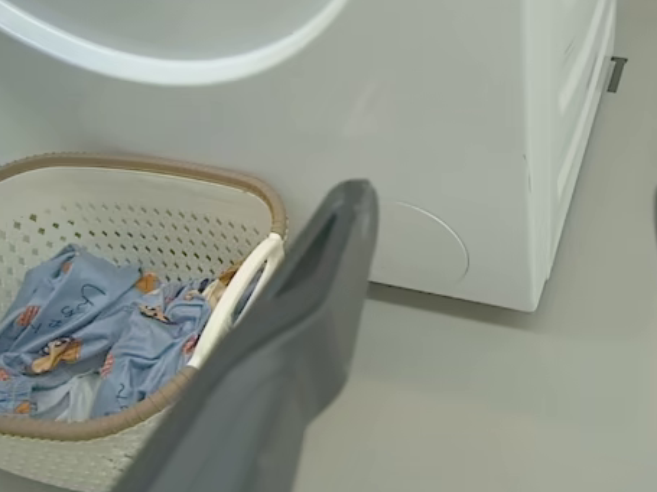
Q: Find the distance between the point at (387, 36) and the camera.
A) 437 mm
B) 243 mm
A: A
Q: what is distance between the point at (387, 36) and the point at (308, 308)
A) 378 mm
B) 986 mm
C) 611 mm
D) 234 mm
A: A
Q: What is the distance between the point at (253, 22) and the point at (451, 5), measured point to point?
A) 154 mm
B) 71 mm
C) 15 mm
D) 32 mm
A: A
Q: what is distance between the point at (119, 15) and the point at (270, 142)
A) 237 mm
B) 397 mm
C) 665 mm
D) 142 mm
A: D
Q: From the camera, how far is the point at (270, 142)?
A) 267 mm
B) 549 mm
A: B
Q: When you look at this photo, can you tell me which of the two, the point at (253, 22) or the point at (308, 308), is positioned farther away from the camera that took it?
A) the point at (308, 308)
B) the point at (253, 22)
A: B
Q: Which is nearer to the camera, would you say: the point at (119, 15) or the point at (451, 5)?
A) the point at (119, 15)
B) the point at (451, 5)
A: B
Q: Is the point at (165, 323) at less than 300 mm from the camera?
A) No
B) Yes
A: A
